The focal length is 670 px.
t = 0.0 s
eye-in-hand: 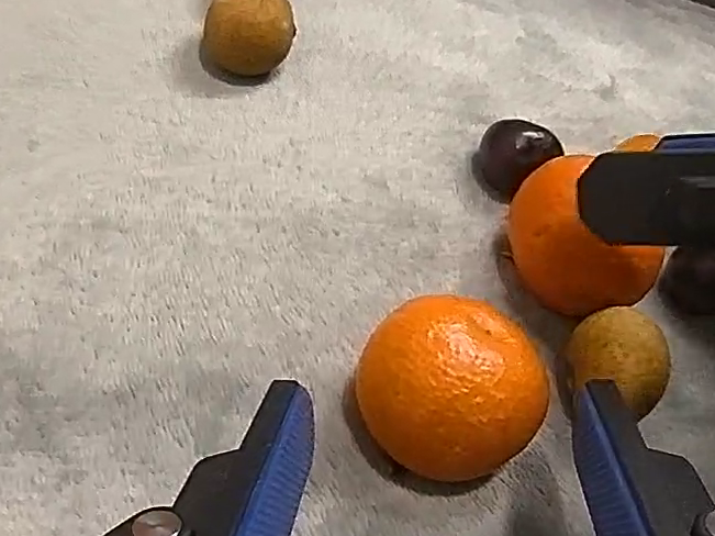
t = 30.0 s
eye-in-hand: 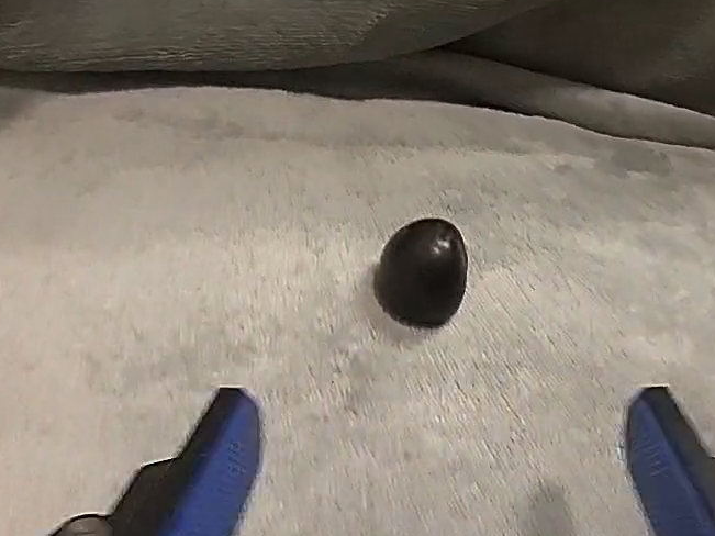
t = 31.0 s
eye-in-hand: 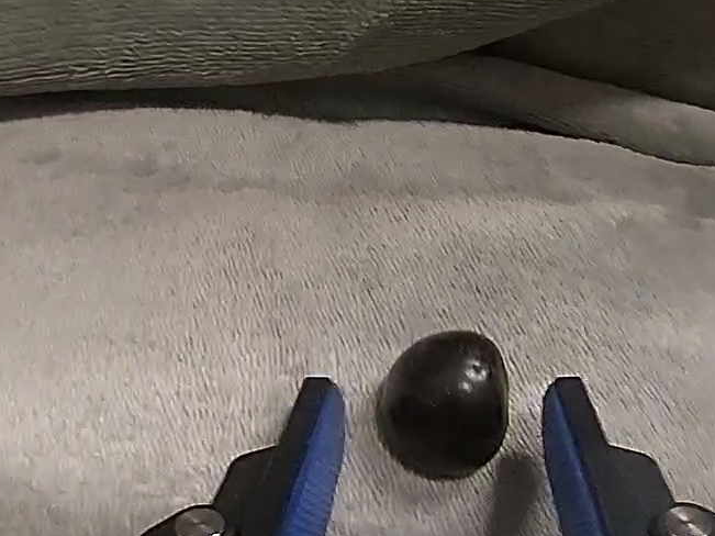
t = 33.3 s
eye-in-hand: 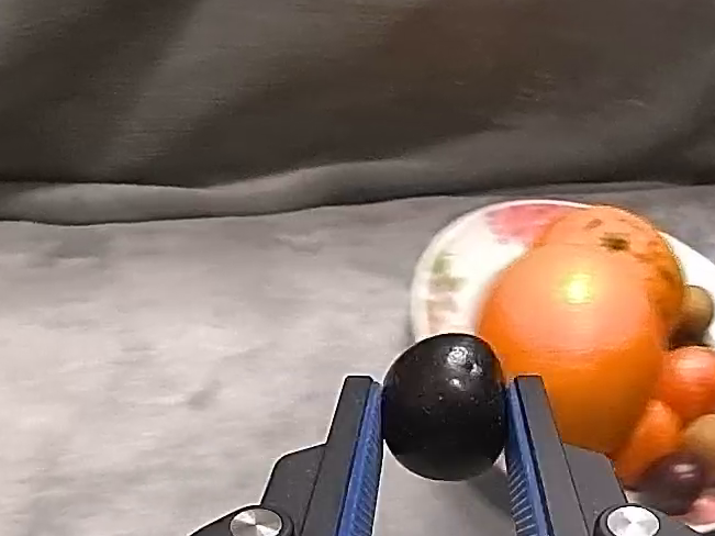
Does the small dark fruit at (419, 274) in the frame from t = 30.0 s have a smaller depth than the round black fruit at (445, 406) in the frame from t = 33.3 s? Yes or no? No
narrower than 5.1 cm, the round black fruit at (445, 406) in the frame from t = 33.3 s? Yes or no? Yes
